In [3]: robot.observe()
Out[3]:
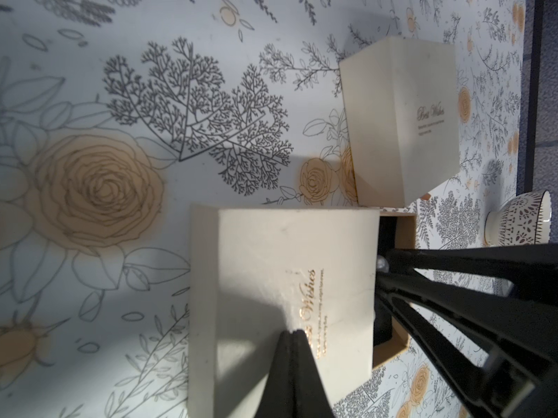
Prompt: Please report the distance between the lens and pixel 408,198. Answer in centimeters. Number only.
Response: 14.3

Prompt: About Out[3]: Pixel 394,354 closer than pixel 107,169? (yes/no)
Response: no

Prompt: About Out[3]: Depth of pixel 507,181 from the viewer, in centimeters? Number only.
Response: 40.9

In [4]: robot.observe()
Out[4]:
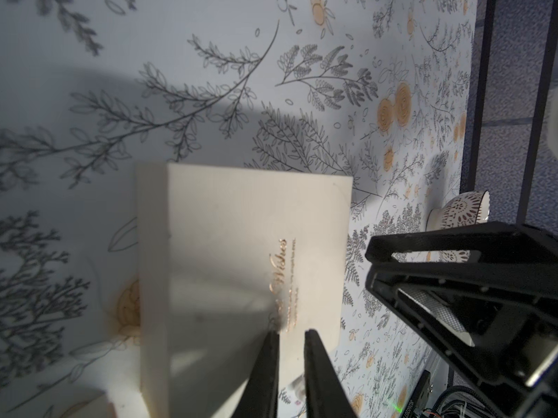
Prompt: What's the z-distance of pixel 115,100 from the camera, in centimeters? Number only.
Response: 8.2

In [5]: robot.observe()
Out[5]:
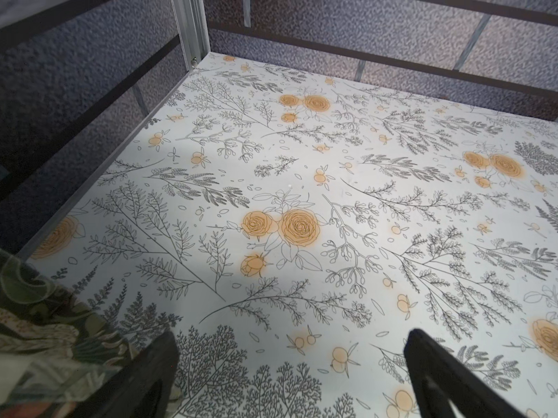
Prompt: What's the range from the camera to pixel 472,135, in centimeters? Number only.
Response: 32.5

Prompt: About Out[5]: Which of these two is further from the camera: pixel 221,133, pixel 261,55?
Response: pixel 261,55

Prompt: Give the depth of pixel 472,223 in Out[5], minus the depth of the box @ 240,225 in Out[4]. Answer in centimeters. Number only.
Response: 16.4

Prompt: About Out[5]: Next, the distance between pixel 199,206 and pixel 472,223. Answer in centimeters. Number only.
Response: 28.5

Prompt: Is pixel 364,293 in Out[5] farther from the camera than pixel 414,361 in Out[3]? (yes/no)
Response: no

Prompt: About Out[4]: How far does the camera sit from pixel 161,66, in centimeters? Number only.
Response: 8.9

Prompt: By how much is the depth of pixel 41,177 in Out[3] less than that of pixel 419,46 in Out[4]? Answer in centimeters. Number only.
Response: 15.6

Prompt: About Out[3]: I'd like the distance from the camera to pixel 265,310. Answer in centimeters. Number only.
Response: 9.1

